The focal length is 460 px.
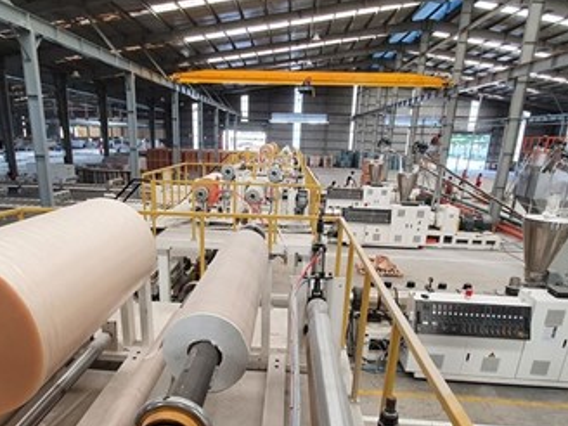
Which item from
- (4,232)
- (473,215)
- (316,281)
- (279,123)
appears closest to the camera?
(4,232)

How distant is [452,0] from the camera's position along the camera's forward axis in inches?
770

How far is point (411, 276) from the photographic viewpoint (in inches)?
431

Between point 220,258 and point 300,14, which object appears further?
point 300,14

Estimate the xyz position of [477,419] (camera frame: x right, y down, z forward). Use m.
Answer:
(2.41, 2.62, 5.55)

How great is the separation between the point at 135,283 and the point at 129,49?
19.3 m

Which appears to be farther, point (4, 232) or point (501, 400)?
point (501, 400)

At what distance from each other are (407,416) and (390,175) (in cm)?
2099

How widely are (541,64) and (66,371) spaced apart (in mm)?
13271

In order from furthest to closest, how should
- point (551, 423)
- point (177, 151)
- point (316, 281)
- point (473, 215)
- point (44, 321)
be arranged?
1. point (177, 151)
2. point (473, 215)
3. point (551, 423)
4. point (316, 281)
5. point (44, 321)

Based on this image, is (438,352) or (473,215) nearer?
(438,352)

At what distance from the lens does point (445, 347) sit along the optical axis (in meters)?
6.23

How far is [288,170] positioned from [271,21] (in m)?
7.64

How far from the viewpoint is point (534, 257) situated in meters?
6.98

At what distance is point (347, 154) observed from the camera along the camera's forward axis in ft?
111

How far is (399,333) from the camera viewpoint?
109 inches

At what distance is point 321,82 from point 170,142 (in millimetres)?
24991

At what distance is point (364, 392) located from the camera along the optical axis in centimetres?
617

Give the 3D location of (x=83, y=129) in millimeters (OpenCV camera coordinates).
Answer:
(-21342, -8562, 48760)

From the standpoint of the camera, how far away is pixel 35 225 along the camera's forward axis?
85.5 inches

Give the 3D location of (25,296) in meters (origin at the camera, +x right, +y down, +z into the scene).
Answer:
(-0.99, 0.32, 1.65)

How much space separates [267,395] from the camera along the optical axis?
122 inches

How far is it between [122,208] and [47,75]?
93.7 ft
